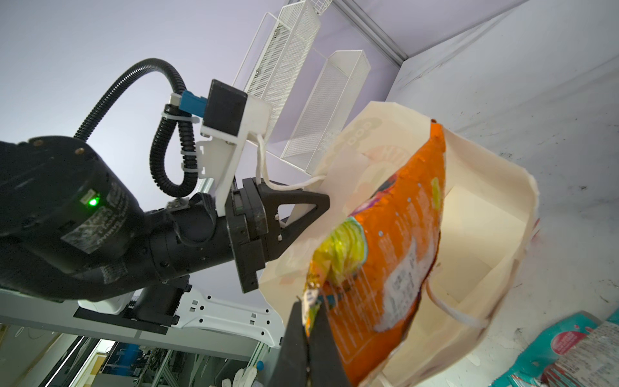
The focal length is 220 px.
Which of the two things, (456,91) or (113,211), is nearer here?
(113,211)

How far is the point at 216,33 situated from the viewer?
57.2 centimetres

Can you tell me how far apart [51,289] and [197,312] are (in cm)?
26.3

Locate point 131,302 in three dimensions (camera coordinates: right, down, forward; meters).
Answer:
(-0.277, 0.172, 0.345)

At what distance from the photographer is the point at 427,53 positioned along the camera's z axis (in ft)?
2.062

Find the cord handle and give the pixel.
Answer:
[448,308]

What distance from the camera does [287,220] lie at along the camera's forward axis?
22.3 cm

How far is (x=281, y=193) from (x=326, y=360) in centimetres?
14.1

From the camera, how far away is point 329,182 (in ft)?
0.760

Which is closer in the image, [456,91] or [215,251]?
[215,251]

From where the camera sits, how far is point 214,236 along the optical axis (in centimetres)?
17.6

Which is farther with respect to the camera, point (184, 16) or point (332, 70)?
point (332, 70)

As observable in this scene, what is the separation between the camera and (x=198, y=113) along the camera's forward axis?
0.528 ft

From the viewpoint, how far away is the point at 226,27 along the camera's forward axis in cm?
57.7

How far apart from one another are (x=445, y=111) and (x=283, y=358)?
0.570m

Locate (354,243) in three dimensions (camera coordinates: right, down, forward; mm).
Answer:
(19, 20, 83)

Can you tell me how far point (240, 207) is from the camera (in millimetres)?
167

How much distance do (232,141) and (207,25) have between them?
57.4 centimetres
